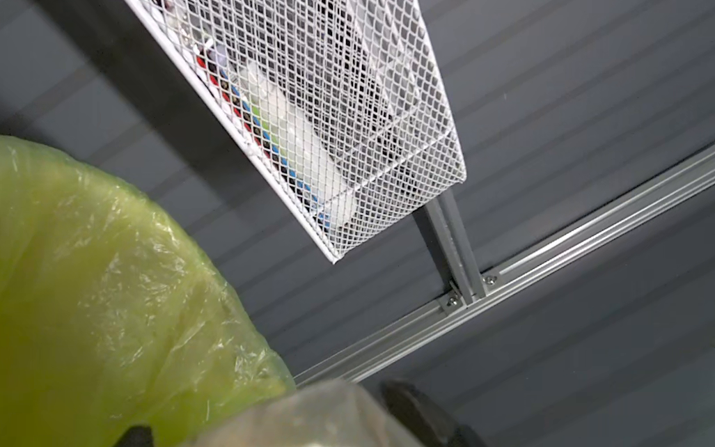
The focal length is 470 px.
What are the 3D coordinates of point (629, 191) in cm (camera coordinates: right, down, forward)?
(36.3, -4.4, 69.2)

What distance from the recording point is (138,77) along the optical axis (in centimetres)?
31.6

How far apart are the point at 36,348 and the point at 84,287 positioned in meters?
0.04

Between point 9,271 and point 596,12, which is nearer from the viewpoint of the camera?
point 9,271

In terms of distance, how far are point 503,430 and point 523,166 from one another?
30.7 centimetres

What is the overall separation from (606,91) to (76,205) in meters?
0.52

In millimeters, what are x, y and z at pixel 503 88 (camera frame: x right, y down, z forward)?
(136, -123, 463)

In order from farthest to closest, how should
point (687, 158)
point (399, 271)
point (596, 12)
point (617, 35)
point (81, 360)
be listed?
1. point (687, 158)
2. point (399, 271)
3. point (617, 35)
4. point (596, 12)
5. point (81, 360)

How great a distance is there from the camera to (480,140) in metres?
0.50

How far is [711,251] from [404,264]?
0.38 metres

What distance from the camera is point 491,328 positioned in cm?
69.1

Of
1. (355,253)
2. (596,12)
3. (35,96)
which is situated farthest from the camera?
(355,253)

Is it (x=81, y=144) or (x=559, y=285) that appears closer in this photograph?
(x=81, y=144)

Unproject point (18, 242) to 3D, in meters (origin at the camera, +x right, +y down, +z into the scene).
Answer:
(-0.135, 0.007, 0.171)

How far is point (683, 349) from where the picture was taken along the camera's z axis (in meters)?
0.61

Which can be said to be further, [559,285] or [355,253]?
[559,285]

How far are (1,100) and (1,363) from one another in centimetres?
17.8

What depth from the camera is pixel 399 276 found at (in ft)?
2.07

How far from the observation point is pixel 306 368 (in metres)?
0.72

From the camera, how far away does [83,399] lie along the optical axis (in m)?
0.24

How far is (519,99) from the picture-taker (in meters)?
0.48

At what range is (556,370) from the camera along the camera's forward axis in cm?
64.2

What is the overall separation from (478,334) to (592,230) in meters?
0.20
